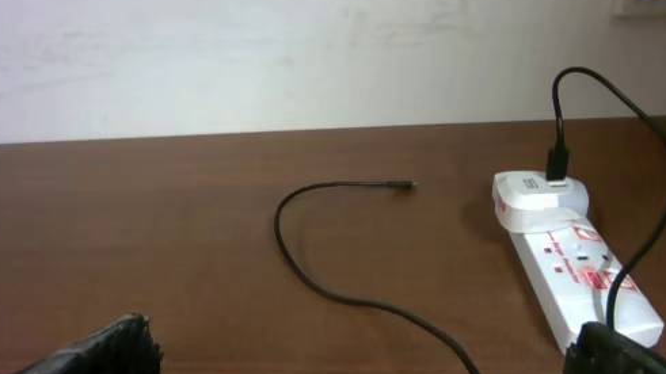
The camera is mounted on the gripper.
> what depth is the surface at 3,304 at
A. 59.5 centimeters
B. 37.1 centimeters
B. 37.1 centimeters
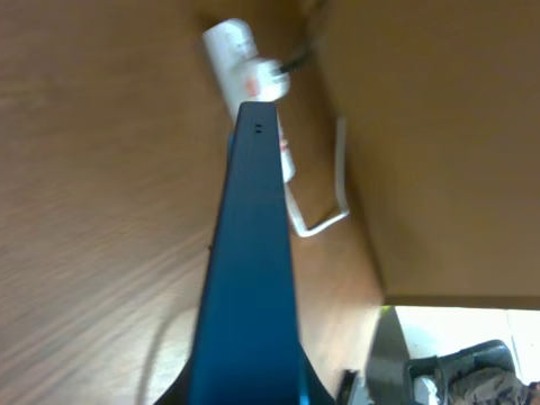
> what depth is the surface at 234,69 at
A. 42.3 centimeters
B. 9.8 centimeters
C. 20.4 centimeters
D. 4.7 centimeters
A. 42.3 centimeters
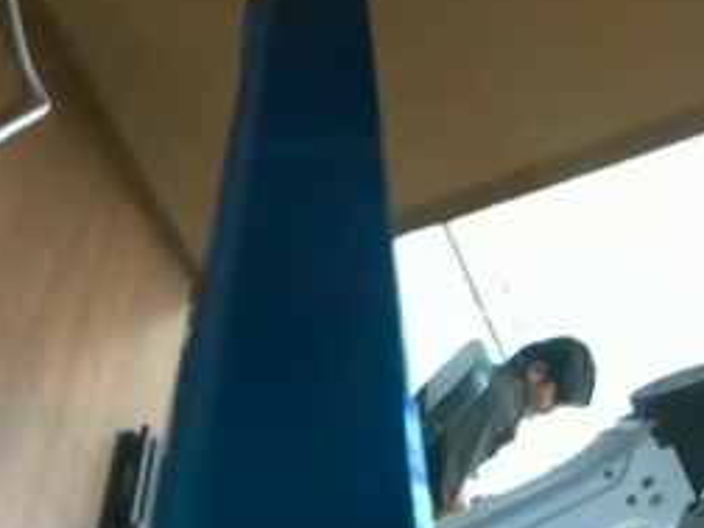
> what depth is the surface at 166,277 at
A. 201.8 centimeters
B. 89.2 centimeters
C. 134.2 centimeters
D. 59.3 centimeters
B. 89.2 centimeters
